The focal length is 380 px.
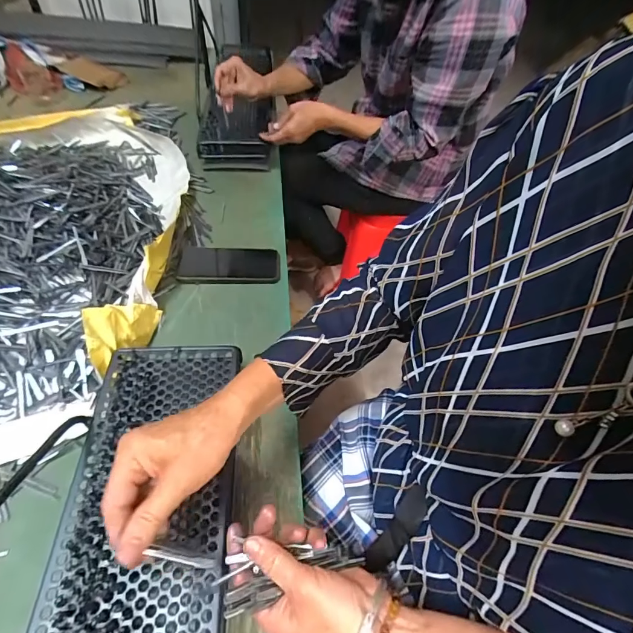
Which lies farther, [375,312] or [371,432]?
[371,432]

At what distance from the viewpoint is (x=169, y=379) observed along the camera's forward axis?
0.430m

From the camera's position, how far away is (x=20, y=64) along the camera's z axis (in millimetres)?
991

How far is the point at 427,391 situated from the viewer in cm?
33.4

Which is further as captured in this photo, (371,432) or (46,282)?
(46,282)

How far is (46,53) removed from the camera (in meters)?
1.072

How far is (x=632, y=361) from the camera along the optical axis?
204 mm

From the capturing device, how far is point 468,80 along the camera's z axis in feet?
2.175

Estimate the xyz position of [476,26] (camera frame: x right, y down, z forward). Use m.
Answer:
(0.261, -0.474, 0.616)

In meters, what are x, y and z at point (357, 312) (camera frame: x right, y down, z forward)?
(0.041, -0.004, 0.381)

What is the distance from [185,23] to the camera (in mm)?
1994

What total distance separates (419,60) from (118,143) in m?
0.680

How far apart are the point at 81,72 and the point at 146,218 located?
0.773 meters

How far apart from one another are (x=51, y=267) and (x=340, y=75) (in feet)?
2.583

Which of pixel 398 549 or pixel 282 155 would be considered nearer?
pixel 398 549

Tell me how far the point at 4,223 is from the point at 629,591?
818mm

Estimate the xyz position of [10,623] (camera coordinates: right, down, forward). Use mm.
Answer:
(-275, 276, 339)

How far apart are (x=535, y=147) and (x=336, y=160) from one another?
0.776 m

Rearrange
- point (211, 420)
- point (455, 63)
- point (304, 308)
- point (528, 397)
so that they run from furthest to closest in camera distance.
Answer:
1. point (304, 308)
2. point (455, 63)
3. point (211, 420)
4. point (528, 397)

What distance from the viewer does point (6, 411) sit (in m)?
0.457

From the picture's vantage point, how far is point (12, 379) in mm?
465

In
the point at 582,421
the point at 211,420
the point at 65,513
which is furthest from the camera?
the point at 65,513

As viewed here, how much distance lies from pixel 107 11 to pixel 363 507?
2.306 meters
